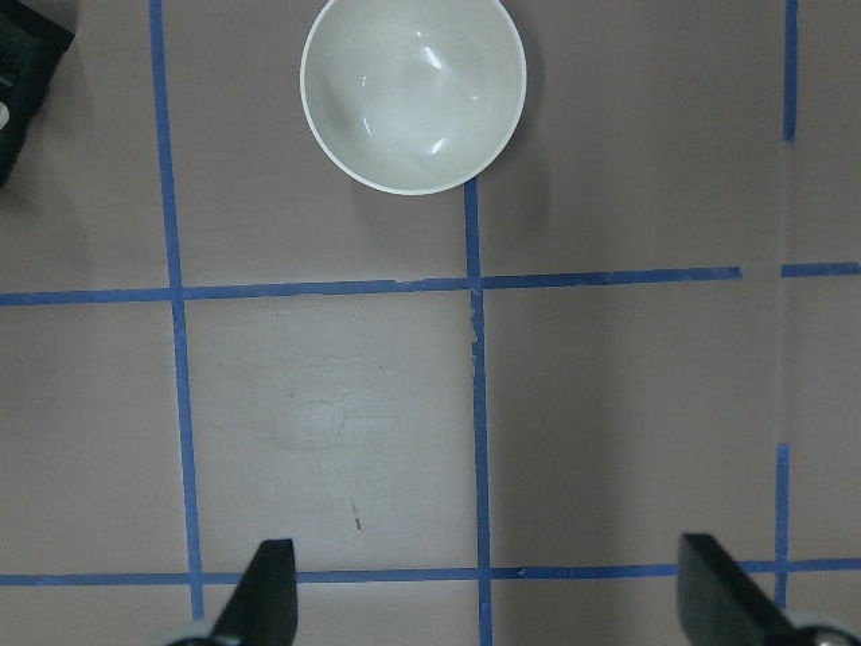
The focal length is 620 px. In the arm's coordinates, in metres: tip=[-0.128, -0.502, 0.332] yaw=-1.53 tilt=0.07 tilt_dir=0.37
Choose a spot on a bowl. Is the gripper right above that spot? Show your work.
Bowl: pixel (413, 84)
Where the gripper would land: (463, 378)
Gap right in the image ≈ -0.033 m
Gap up in the image ≈ 0.228 m
Image right, in the arm's axes = (cos(yaw), sin(yaw)) = (cos(-1.53), sin(-1.53)) = (0.041, -0.999)
Image up, in the arm's axes = (-sin(yaw), cos(yaw)) = (0.999, 0.041)
Move = gap right × image right + gap up × image up = -0.033 × (0.041, -0.999) + 0.228 × (0.999, 0.041) = (0.226, 0.042) m
Target = tip + move = (-0.128, -0.502) + (0.226, 0.042) = (0.098, -0.460) m
Distance to move = √(0.226² + 0.042²) = 0.230 m
Lined up (within 0.02 m)? 0.230 ≥ 0.02, so no
